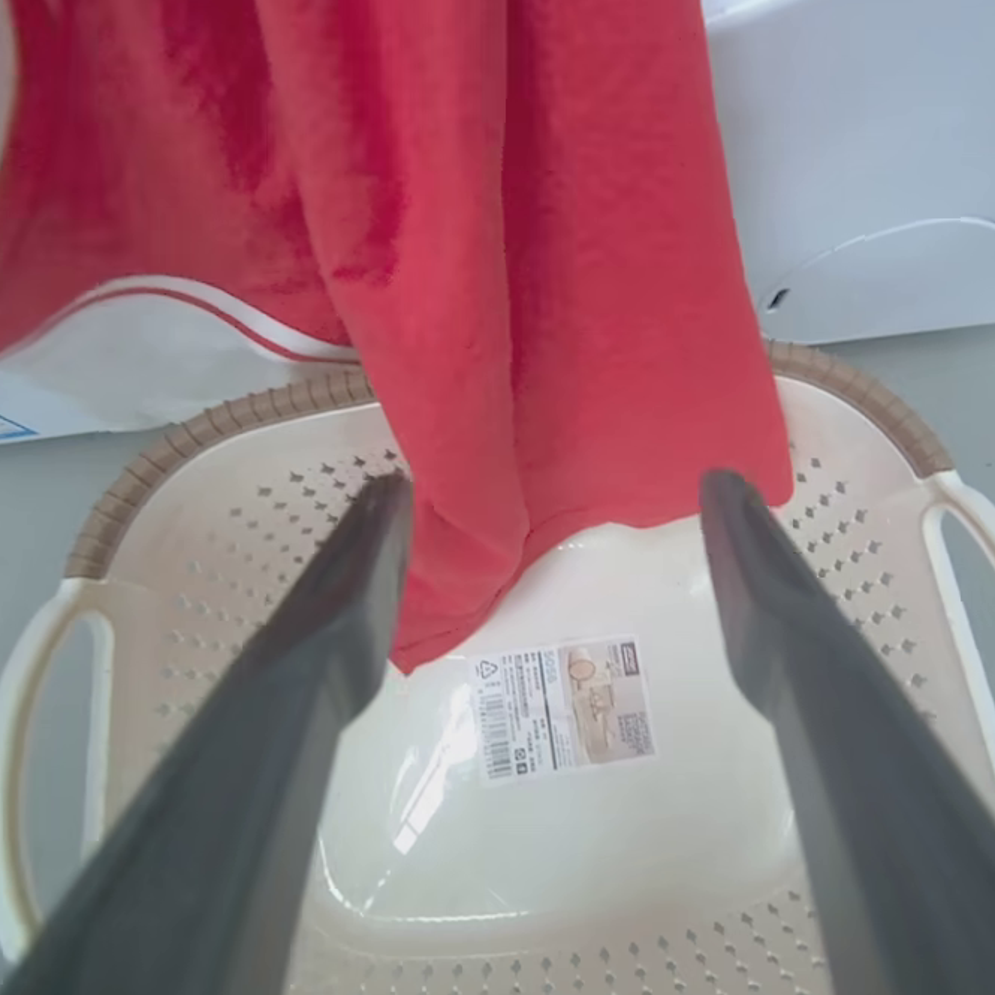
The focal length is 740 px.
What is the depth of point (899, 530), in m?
0.260
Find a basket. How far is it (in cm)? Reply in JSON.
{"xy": [587, 883], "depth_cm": 33.0}
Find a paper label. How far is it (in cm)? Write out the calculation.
Position in the image: (560, 696)
Edges: (477, 721), (646, 698)
Size in the image = sqrt((646 - 477)^2 + (721 - 698)^2) = 171 px
Real size ≈ 8.2 cm
Depth = focal length * real size / size in the image = 740 * 8.2 / 171 = 35.5 cm
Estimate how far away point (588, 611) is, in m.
0.373
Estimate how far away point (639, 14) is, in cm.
16.2
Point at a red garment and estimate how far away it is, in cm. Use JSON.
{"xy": [368, 127], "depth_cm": 16.3}
